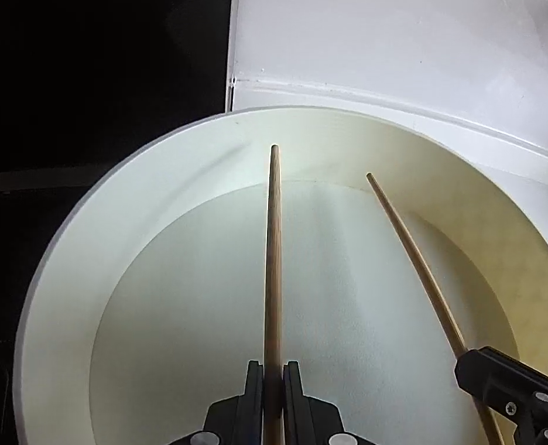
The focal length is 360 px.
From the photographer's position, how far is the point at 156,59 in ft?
0.633

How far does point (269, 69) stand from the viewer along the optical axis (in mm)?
292

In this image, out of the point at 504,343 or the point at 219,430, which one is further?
the point at 504,343

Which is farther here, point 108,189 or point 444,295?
point 444,295

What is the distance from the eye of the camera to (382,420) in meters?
0.155

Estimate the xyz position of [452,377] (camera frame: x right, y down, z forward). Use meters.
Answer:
(0.104, 0.085, 0.174)

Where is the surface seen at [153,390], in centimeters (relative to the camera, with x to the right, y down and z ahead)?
(-5.8, 7.8, 15.1)

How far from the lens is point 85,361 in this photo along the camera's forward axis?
15.0cm

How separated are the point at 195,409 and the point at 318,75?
27.4cm

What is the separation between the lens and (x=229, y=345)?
0.171 metres

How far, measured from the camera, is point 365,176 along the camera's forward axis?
0.242 m

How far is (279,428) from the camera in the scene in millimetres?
99

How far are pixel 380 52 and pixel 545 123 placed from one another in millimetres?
219

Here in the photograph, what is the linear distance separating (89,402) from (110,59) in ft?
0.633

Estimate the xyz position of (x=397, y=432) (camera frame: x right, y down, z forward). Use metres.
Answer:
(0.064, 0.104, 0.151)

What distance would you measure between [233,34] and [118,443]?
28.1 cm

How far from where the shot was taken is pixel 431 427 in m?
0.154

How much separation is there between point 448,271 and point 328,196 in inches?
3.76

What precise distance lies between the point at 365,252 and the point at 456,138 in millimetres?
205

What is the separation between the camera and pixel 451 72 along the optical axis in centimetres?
28.5

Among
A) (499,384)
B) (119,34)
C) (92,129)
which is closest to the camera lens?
(499,384)

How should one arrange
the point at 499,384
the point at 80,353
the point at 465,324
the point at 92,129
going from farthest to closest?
the point at 92,129, the point at 465,324, the point at 80,353, the point at 499,384

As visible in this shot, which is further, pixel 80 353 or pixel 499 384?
pixel 80 353
